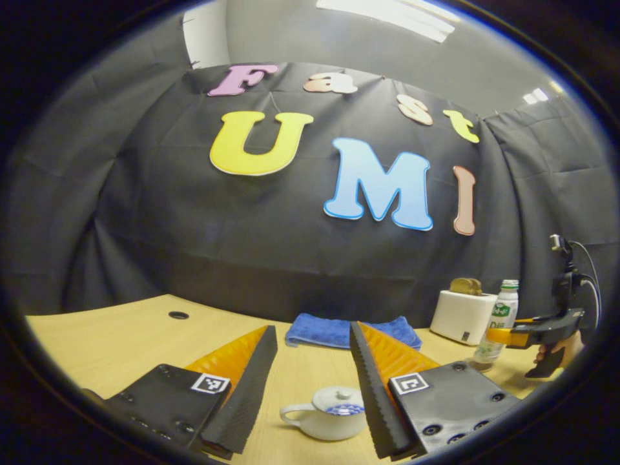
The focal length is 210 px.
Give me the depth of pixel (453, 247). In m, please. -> Roughly 0.609 m
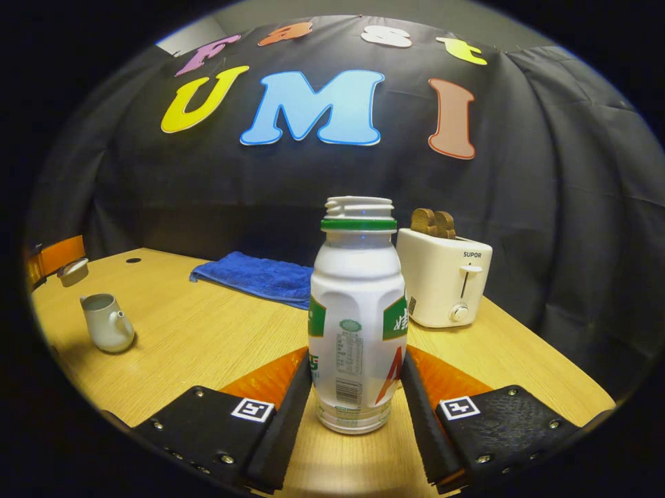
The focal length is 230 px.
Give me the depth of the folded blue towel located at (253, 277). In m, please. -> Roughly 0.433 m
